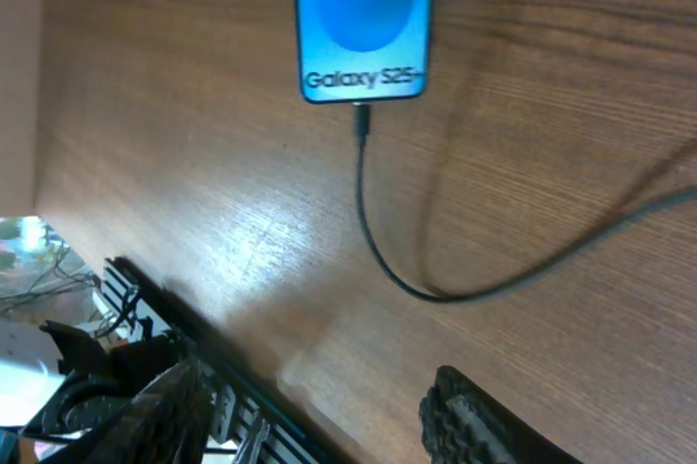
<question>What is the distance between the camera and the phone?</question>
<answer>226 millimeters</answer>
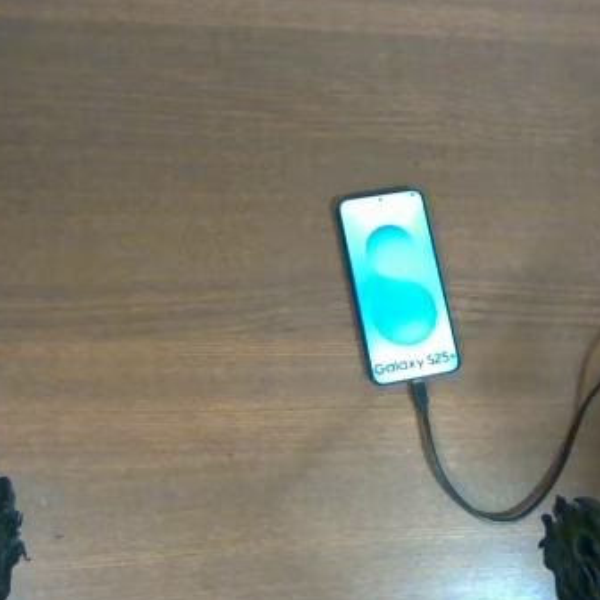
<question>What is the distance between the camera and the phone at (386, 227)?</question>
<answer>490 millimeters</answer>
